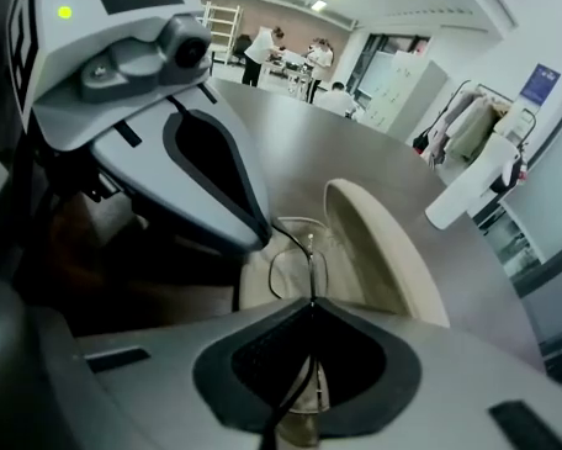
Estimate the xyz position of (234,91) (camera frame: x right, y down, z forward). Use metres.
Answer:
(-0.129, -0.337, 0.410)

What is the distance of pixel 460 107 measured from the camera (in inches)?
44.04

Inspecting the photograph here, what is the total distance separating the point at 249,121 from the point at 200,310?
0.325 m

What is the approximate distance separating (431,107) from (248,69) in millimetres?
3516

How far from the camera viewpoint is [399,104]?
201.8 centimetres

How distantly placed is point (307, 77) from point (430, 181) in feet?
12.880

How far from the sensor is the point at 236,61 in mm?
4782

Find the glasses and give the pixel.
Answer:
(291, 258)

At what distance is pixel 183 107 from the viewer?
92 mm

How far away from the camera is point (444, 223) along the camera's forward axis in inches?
10.59

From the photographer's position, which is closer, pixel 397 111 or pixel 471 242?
pixel 471 242

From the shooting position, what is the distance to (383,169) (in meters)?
0.362

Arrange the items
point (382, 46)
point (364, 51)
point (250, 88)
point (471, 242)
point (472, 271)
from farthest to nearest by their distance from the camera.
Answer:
1. point (364, 51)
2. point (382, 46)
3. point (250, 88)
4. point (471, 242)
5. point (472, 271)

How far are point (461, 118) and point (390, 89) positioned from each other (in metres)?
1.636

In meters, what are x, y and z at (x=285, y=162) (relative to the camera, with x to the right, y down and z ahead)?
(0.005, -0.095, 0.272)

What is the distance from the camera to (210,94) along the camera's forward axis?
0.108 meters

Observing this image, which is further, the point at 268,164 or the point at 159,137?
the point at 268,164

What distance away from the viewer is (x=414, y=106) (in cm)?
192.0
